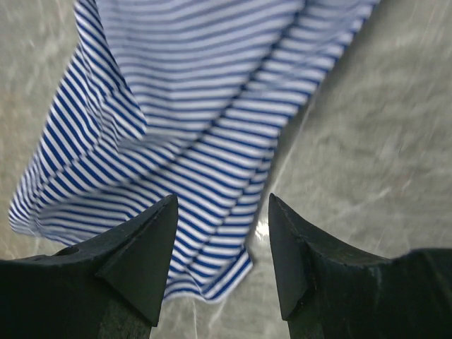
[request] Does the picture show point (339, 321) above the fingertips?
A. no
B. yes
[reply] A
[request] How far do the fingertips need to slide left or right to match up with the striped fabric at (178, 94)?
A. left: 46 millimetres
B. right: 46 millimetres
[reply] A
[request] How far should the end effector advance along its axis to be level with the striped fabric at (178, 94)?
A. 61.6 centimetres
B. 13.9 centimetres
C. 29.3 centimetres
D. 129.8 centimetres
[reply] B
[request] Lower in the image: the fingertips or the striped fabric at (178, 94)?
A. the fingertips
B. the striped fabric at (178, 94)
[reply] A
